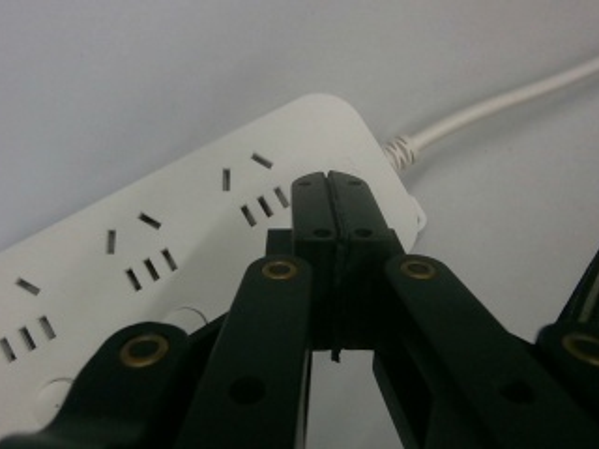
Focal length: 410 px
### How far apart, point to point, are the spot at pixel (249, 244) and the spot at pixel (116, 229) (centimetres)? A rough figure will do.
4cm

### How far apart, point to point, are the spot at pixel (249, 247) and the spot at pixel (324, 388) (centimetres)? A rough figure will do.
7cm

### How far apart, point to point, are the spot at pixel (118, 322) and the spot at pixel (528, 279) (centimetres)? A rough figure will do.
16cm

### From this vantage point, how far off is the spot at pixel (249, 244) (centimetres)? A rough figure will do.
Somewhere near 14cm.

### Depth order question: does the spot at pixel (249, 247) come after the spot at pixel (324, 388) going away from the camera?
no

